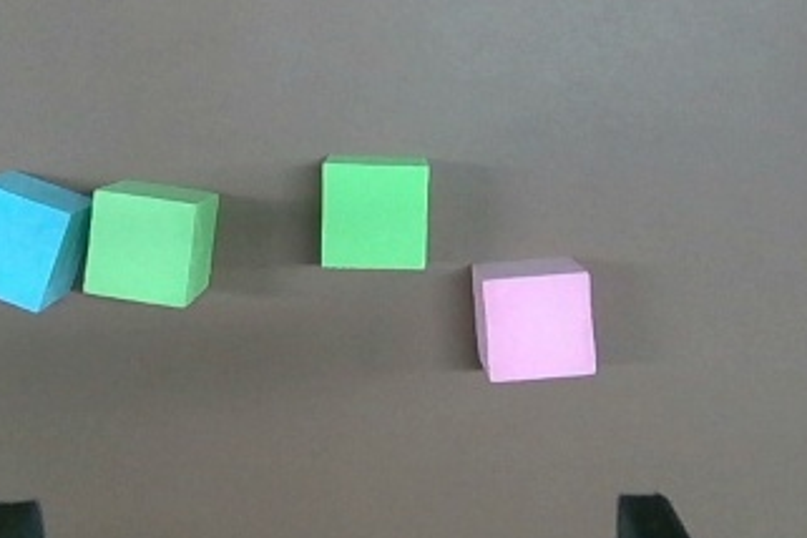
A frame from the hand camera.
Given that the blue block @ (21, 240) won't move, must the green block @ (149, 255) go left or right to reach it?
Left.
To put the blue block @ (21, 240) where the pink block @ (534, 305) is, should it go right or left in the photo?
Right.
